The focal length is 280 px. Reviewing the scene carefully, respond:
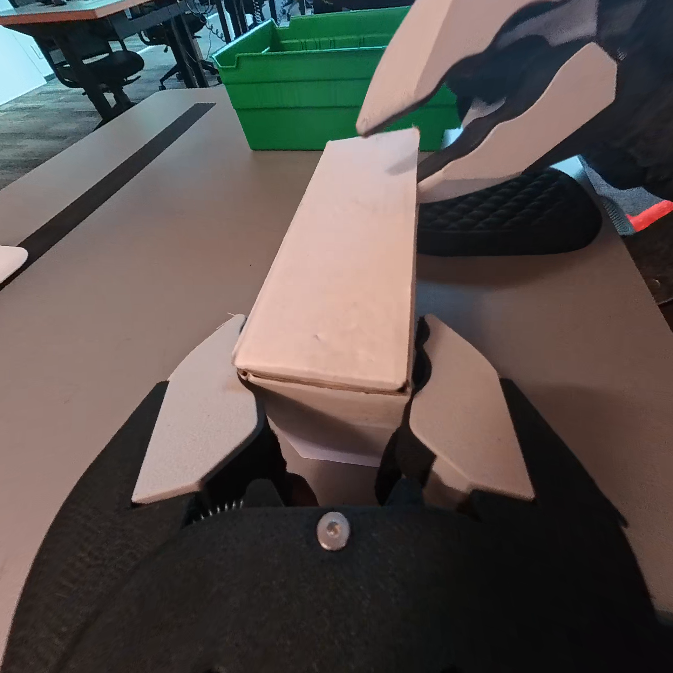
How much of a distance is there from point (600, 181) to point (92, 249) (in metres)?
0.56

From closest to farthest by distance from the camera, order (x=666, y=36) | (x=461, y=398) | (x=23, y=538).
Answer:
1. (x=461, y=398)
2. (x=666, y=36)
3. (x=23, y=538)

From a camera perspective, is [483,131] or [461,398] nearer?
[461,398]

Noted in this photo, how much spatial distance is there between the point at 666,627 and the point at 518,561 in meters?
0.15

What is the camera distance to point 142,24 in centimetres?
169.3

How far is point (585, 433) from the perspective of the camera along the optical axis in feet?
0.53

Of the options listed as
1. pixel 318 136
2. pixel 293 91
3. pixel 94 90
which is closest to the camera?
pixel 293 91

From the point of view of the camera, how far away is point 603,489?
0.14m

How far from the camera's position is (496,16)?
0.282ft

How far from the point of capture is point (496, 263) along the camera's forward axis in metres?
0.24

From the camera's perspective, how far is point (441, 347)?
0.10 m

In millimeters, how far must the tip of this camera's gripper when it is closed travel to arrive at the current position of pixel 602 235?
270

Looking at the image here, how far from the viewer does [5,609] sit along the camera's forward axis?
13.7cm

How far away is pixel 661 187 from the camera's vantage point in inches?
9.72

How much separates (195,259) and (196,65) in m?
3.44

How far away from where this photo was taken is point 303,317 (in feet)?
0.29

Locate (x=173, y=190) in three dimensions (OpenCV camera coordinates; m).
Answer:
(-0.209, -0.188, 0.363)

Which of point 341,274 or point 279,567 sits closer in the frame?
point 279,567

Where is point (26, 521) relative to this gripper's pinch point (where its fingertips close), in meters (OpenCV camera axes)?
(-0.173, 0.113, 0.015)

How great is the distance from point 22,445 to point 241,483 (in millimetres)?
218

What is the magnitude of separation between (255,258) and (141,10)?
2700mm

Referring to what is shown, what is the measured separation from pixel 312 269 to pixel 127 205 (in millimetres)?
379

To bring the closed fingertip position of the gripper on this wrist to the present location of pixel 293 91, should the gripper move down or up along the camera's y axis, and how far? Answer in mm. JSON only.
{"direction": "up", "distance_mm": 281}

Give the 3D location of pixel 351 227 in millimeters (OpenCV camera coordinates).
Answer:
(6, -43, 111)

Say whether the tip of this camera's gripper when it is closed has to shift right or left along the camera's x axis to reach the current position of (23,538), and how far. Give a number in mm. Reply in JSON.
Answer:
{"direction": "left", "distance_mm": 169}

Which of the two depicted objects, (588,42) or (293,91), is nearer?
(588,42)

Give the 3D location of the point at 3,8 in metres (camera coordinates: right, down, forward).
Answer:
(-3.686, -3.624, 3.124)
